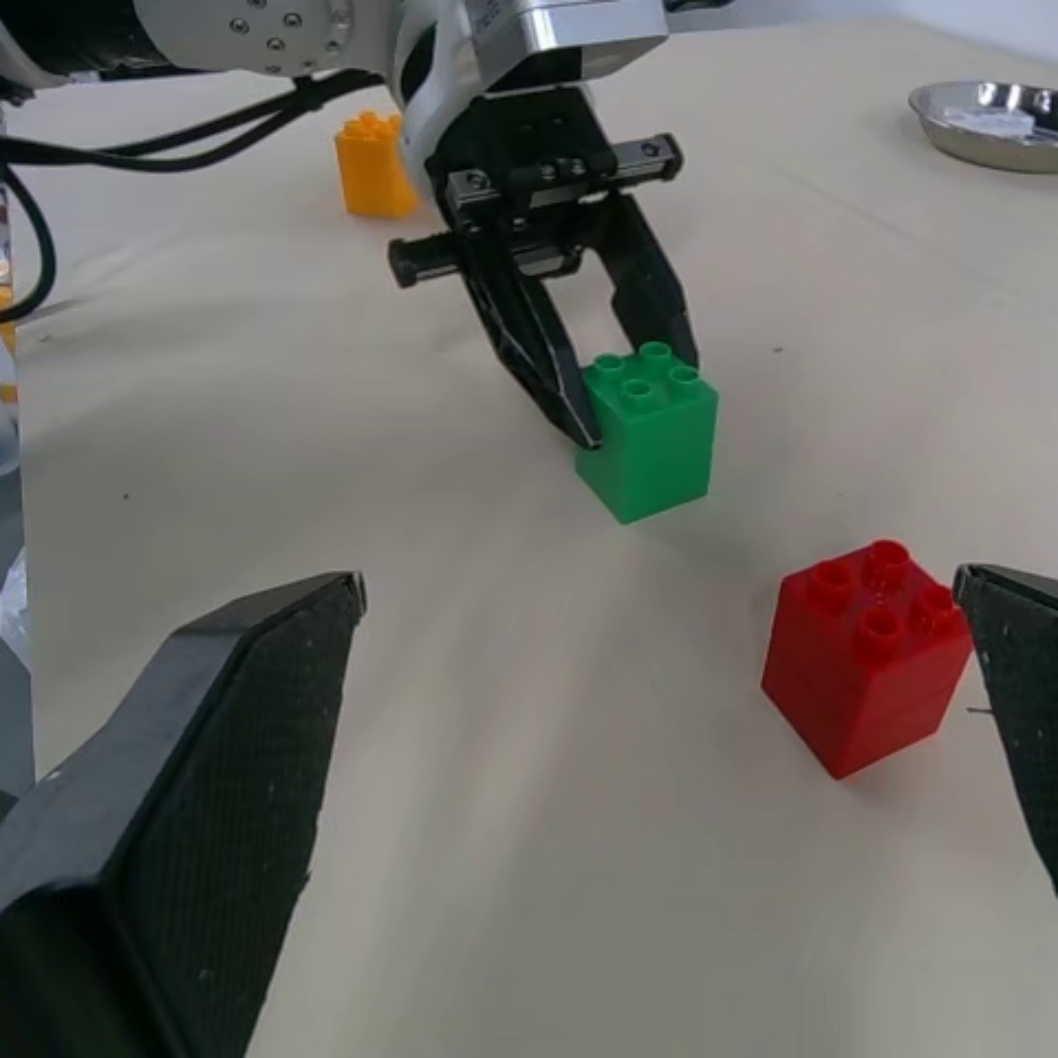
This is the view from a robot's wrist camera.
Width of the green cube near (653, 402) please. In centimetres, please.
I'd estimate 3.2cm.
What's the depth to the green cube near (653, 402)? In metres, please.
That's 0.242m.
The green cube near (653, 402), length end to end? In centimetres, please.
I make the green cube near (653, 402) about 5.2cm.
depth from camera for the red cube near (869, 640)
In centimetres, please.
About 17.5cm.
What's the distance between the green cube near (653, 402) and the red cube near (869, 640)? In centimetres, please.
That's roughly 9.8cm.
